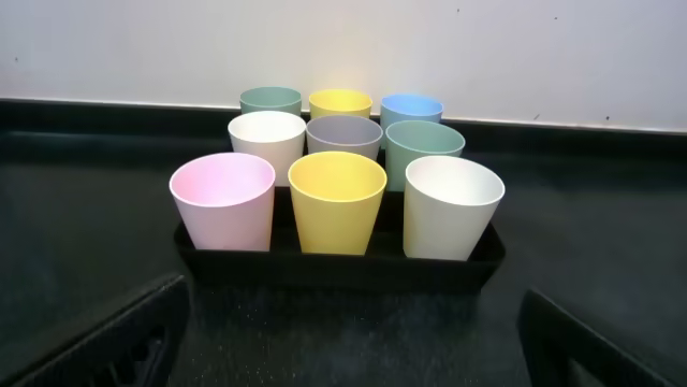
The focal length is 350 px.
| sensor-to-point column 516, row 117 distance | 50.5 centimeters |
| point column 466, row 182 camera depth | 31.8 centimeters |
| point column 551, row 17 depth (from camera) | 43.7 centimeters |
| which farther point column 289, row 354 or point column 53, row 73 | point column 53, row 73 |
